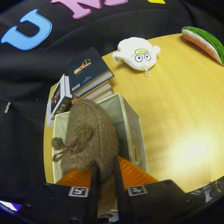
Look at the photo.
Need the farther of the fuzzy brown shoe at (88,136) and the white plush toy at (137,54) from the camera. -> white plush toy
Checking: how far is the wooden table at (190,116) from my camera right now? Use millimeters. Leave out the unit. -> 275
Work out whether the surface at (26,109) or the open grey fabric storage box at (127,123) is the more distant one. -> surface at (26,109)
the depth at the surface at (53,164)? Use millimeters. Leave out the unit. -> 200
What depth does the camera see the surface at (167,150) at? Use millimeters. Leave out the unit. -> 276
